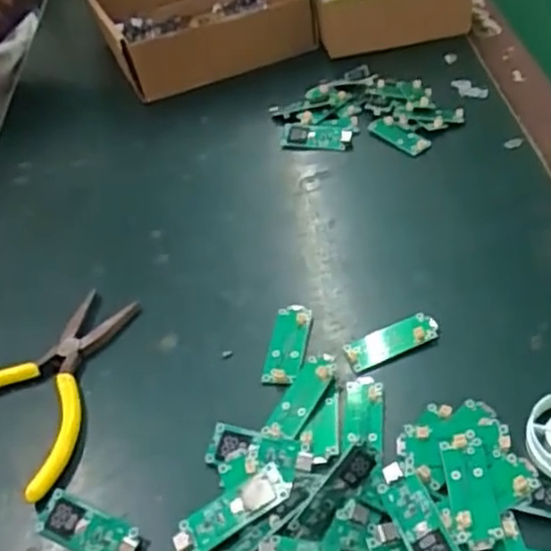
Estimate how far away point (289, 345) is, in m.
0.39
